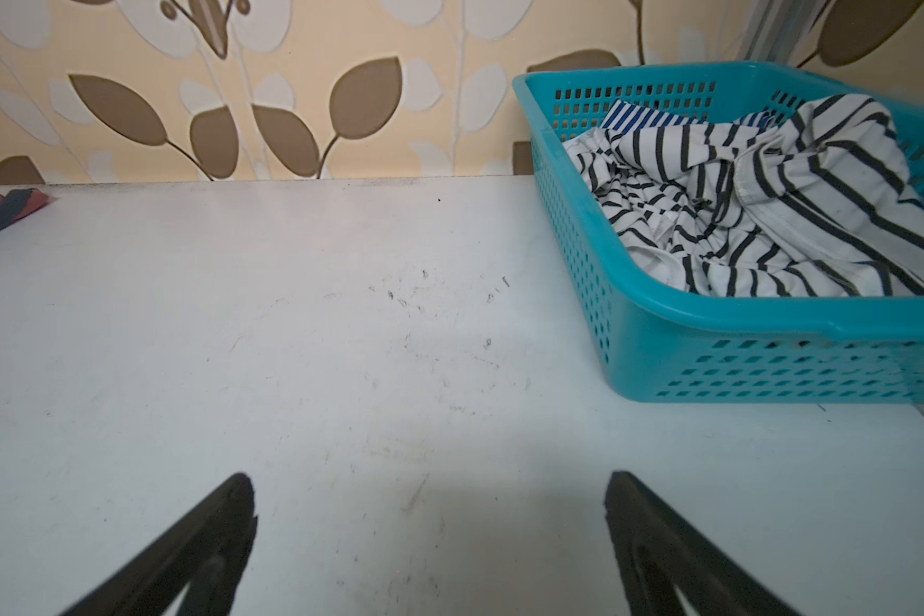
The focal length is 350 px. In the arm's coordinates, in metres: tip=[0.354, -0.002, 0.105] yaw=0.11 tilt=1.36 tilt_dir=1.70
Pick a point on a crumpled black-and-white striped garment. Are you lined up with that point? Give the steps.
Crumpled black-and-white striped garment: pixel (766, 202)
Spot straight below the gripper: (435, 602)
Gap right in the image ≈ 0.253 m
Gap up in the image ≈ 0.207 m
Image right, in the arm's axes = (cos(yaw), sin(yaw)) = (cos(0.11), sin(0.11)) = (0.994, 0.110)
Image up, in the arm's axes = (-sin(yaw), cos(yaw)) = (-0.110, 0.994)
Move = gap right × image right + gap up × image up = 0.253 × (0.994, 0.110) + 0.207 × (-0.110, 0.994) = (0.229, 0.234) m
Goal = tip + move = (0.354, -0.002) + (0.229, 0.234) = (0.583, 0.232) m
Distance to move = √(0.229² + 0.234²) = 0.327 m
Lined up (within 0.02 m)? 0.327 ≥ 0.02, so no
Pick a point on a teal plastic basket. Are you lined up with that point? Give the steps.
Teal plastic basket: pixel (677, 306)
Spot straight below the gripper: (435, 602)
Gap right in the image ≈ 0.094 m
Gap up in the image ≈ 0.058 m
Image right, in the arm's axes = (cos(yaw), sin(yaw)) = (cos(0.11), sin(0.11)) = (0.994, 0.110)
Image up, in the arm's axes = (-sin(yaw), cos(yaw)) = (-0.110, 0.994)
Move = gap right × image right + gap up × image up = 0.094 × (0.994, 0.110) + 0.058 × (-0.110, 0.994) = (0.087, 0.068) m
Goal = tip + move = (0.354, -0.002) + (0.087, 0.068) = (0.441, 0.066) m
Distance to move = √(0.087² + 0.068²) = 0.110 m
Lined up (within 0.02 m)? 0.110 ≥ 0.02, so no
